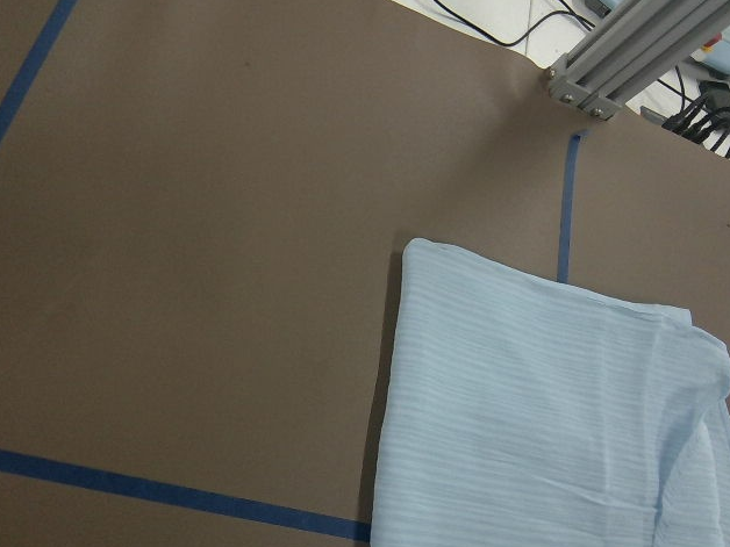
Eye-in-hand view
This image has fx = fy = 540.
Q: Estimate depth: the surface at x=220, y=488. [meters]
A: Estimated at 0.298 m.
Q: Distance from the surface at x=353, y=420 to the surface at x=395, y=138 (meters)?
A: 0.212 m
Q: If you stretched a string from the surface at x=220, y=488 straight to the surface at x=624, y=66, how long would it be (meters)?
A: My estimate is 0.430 m.
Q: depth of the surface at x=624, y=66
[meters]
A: The camera is 0.437 m from the surface at x=624, y=66.
